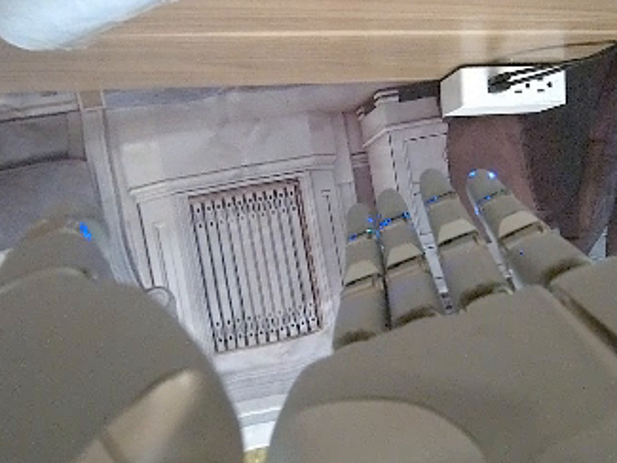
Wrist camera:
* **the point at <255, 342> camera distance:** 55.6 cm
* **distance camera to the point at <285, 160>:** 55.1 cm
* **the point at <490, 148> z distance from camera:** 57.5 cm
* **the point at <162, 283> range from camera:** 54.6 cm
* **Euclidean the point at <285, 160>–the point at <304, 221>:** 7.7 cm
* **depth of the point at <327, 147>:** 55.6 cm
